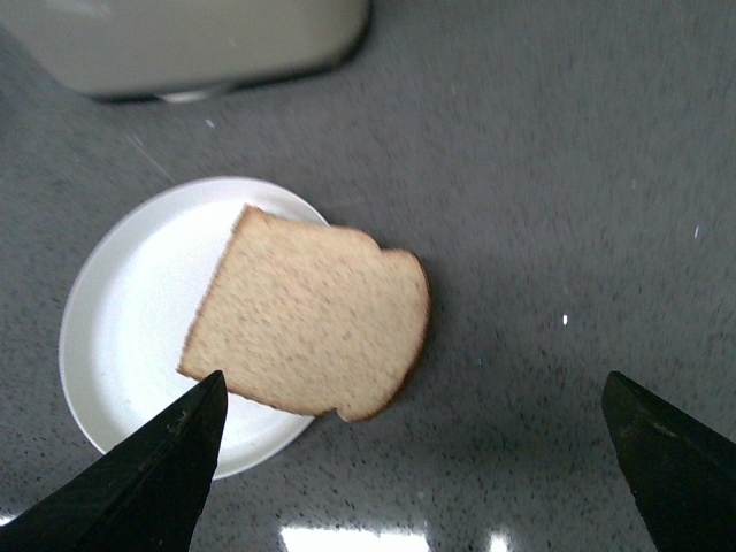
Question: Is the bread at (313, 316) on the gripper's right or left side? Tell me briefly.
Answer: Left for the bread at (313, 316).

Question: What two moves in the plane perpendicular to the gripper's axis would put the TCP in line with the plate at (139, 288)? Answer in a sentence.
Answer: The gripper should go 162 millimeters left and 87 millimeters down.

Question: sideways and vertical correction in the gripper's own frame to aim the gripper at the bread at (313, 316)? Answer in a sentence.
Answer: Move 38 millimeters left and 72 millimeters down.

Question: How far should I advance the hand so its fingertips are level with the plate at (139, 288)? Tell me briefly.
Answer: Roughly 186 millimeters ahead of the tips.

